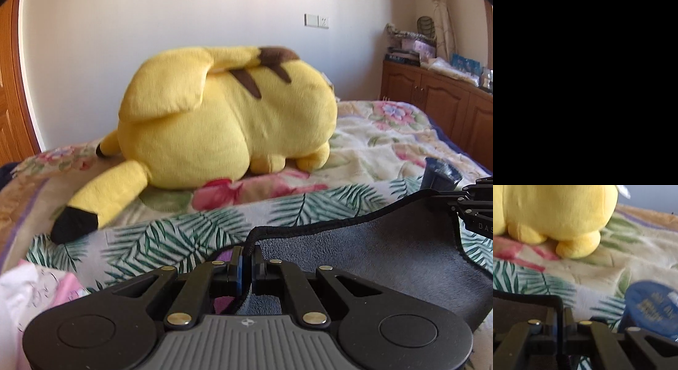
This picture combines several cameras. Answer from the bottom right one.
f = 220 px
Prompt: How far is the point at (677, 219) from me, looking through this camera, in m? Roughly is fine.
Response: 0.59 m

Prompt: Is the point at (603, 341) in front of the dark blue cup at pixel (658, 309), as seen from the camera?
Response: yes

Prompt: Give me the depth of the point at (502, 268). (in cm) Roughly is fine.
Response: 28 cm

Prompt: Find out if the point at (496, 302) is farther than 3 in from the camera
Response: yes

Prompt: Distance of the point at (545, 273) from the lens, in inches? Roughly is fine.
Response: 12 in

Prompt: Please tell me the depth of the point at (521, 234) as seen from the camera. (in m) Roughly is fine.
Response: 0.37 m

